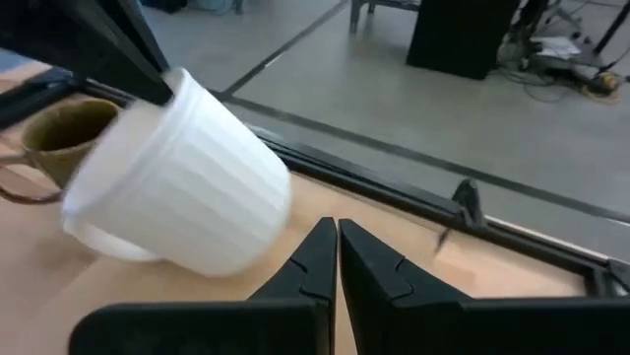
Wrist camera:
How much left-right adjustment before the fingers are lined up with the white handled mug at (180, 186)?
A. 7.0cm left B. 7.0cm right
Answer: A
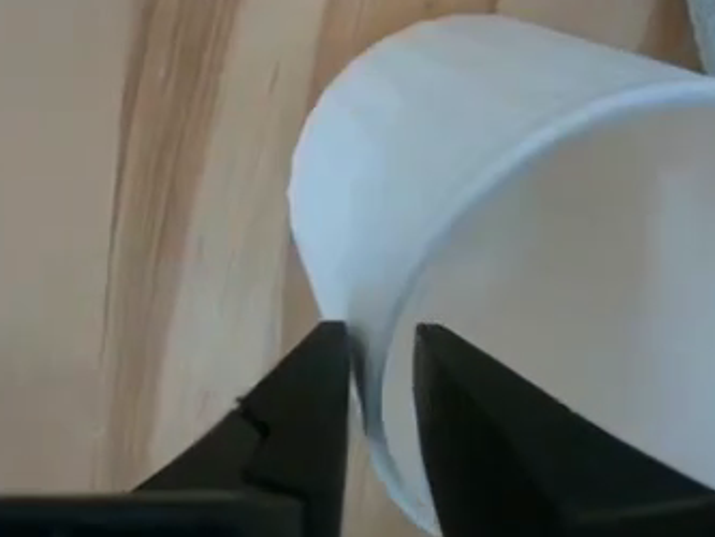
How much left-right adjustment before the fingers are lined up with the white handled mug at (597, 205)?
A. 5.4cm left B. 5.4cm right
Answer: B
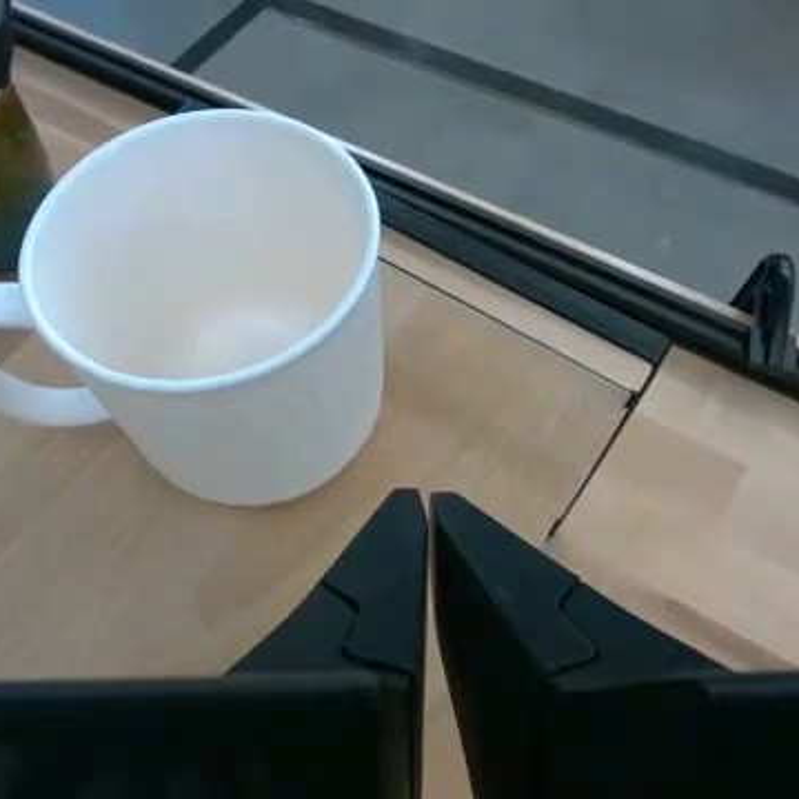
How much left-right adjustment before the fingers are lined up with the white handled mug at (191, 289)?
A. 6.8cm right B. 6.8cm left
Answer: B
